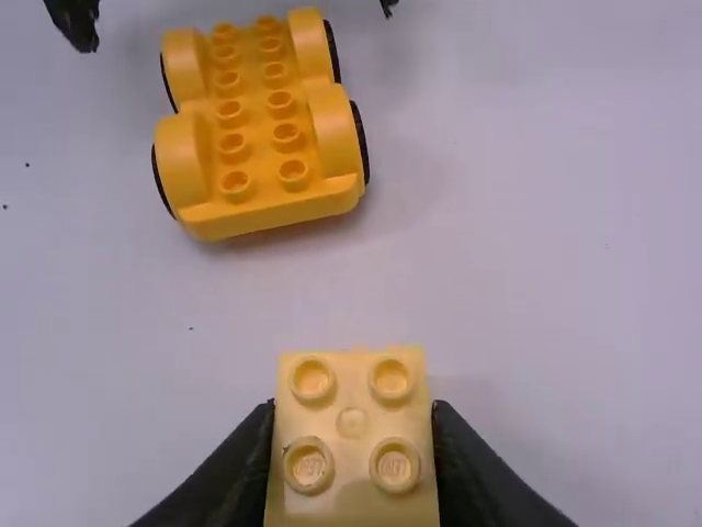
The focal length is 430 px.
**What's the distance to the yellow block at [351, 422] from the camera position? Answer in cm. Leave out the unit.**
8.6

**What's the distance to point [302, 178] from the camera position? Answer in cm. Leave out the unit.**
11.7

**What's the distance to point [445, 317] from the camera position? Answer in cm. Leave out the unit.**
11.8

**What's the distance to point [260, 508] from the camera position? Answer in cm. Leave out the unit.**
7.9

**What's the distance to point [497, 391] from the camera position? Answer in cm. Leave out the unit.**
10.7

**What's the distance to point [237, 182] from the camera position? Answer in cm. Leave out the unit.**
12.4

